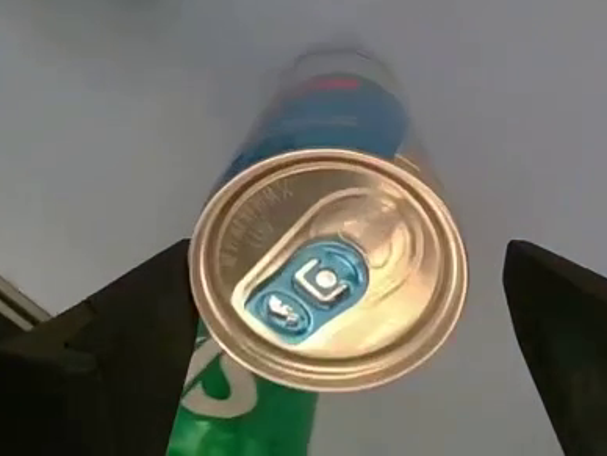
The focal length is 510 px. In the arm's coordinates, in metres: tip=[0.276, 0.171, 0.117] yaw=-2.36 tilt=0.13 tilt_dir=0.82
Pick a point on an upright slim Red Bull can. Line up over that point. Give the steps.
Upright slim Red Bull can: at (327, 265)
Spot straight below the gripper: (359, 263)
Error right in the picture ≈ -0.005 m
Error up in the picture ≈ 0.011 m
Picture right, in the arm's axes = (cos(yaw), sin(yaw)) = (cos(-2.36), sin(-2.36)) = (-0.710, -0.704)
Picture up, in the arm's axes = (-sin(yaw), cos(yaw)) = (0.704, -0.710)
Move = error right × picture right + error up × picture up = -0.005 × (-0.710, -0.704) + 0.011 × (0.704, -0.710) = (0.011, -0.004) m
Target = tip + move = (0.276, 0.171) + (0.011, -0.004) = (0.287, 0.167) m
Distance to move = √(0.011² + (-0.004)²) = 0.012 m
Lined up already (within 0.02 m)? 0.012 < 0.02, so yes
